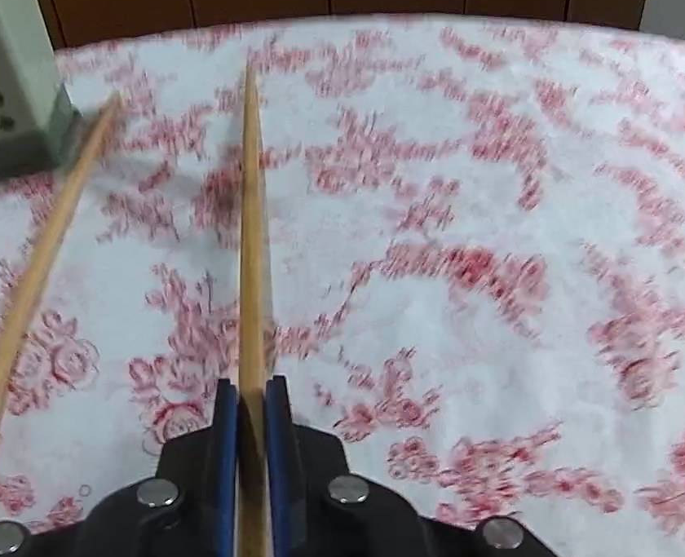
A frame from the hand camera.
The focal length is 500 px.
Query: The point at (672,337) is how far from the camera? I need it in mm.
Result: 158 mm
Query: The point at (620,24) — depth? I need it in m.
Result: 1.417 m
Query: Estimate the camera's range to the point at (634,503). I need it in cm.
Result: 12.0 cm
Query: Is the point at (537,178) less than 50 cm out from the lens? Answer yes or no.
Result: Yes
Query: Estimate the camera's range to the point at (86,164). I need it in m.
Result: 0.208 m
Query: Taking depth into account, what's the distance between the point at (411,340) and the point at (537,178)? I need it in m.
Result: 0.109 m
